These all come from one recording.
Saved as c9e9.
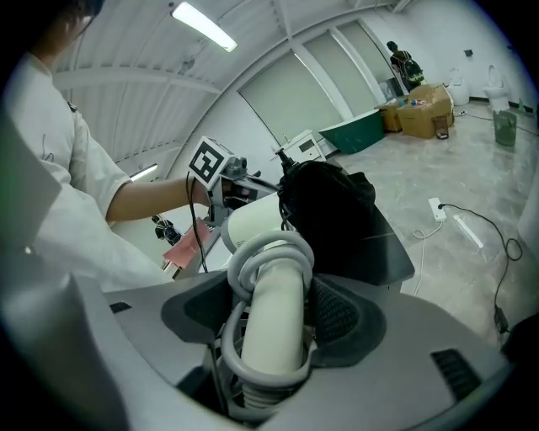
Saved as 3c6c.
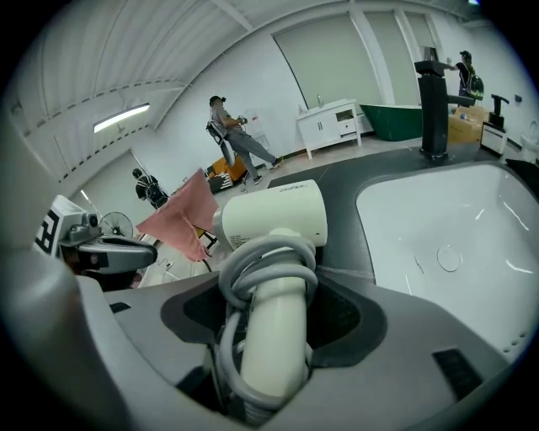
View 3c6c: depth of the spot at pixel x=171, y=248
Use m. about 2.02 m
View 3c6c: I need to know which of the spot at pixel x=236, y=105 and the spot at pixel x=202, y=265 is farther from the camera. the spot at pixel x=236, y=105
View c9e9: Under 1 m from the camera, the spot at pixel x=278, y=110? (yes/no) no
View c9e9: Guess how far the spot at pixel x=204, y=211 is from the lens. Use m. about 4.39 m
